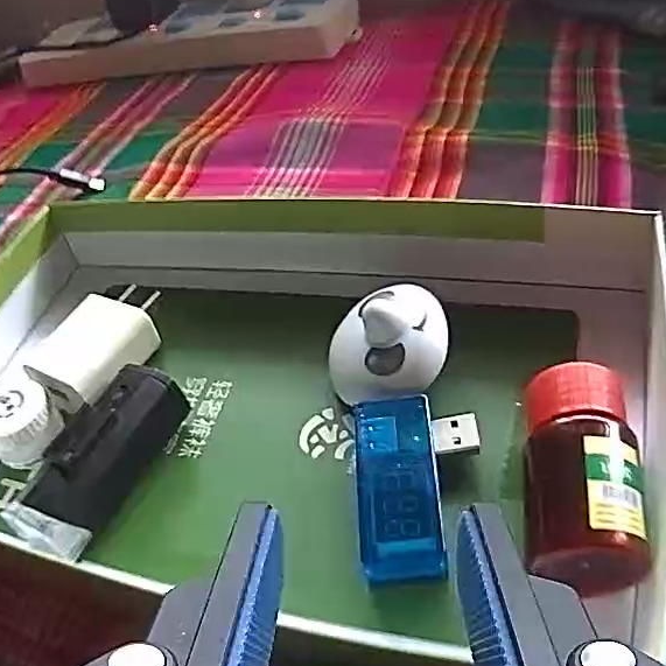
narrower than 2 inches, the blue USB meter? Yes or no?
yes

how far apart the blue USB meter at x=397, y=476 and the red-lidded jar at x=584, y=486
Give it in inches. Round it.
2

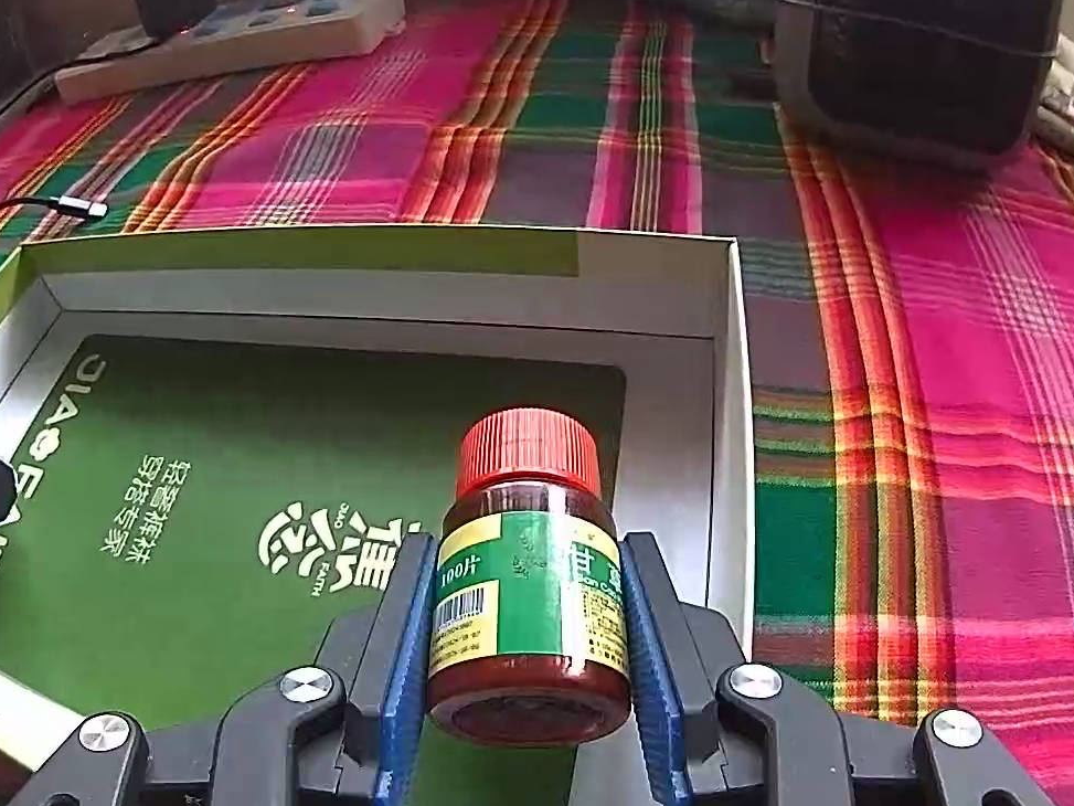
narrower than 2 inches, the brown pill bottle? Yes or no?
yes

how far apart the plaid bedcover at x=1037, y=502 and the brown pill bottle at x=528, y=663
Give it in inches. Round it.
6

